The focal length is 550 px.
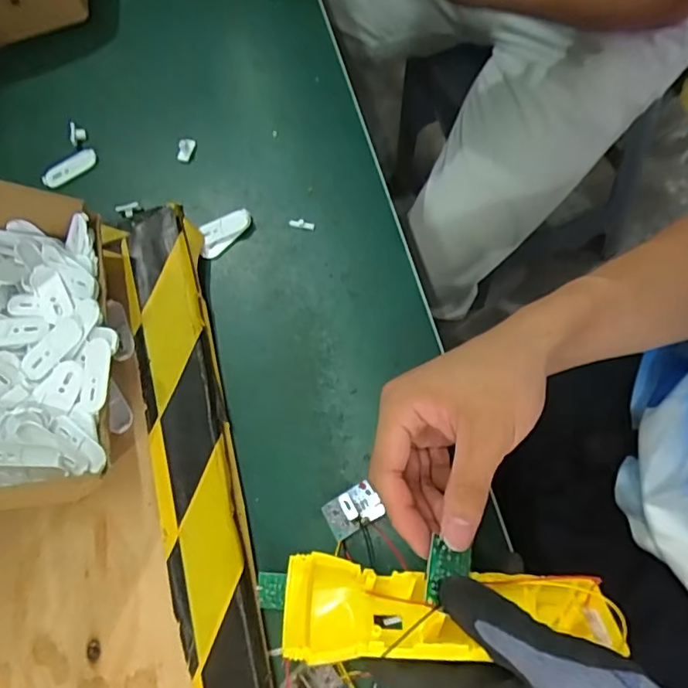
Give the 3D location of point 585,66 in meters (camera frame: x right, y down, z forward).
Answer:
(0.271, -0.310, 0.613)

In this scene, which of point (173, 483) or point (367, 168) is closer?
point (173, 483)

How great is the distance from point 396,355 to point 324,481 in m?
0.100

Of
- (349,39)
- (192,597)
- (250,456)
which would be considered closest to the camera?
(192,597)

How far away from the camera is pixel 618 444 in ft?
1.419

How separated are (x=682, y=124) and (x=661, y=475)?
118.4 centimetres

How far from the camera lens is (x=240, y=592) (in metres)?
0.339

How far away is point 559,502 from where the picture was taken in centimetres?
47.4

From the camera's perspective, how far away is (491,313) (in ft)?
3.916

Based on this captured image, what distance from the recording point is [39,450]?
345mm

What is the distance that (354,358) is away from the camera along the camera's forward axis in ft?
1.279

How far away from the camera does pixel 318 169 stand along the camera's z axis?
0.450 metres

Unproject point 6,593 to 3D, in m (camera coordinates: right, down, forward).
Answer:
(-0.225, 0.166, 0.365)

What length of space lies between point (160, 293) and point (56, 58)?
1.045 feet

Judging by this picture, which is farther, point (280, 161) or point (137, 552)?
point (280, 161)

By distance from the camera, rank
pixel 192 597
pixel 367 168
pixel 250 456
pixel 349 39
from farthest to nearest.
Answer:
pixel 349 39 → pixel 367 168 → pixel 250 456 → pixel 192 597

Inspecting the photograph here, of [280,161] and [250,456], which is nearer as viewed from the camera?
[250,456]

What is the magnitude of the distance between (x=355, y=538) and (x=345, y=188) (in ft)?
0.882

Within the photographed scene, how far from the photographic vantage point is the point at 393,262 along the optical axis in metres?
0.417

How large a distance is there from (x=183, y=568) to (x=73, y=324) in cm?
17.8

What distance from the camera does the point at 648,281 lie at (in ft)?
1.123

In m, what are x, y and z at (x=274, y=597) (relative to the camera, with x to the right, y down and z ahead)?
(-0.043, 0.157, 0.338)

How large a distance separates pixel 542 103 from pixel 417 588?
56.9 centimetres
